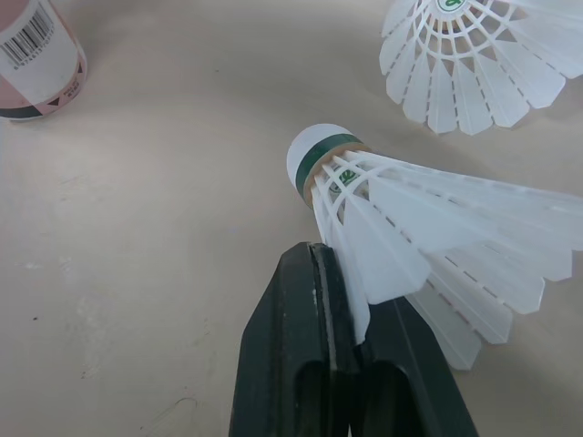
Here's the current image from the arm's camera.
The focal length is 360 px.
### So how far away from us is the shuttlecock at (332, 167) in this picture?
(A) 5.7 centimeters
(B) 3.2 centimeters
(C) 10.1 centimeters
C

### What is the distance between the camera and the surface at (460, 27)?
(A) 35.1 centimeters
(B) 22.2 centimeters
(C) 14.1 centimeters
C

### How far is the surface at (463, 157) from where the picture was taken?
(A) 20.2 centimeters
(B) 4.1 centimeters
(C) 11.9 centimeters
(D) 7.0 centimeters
C

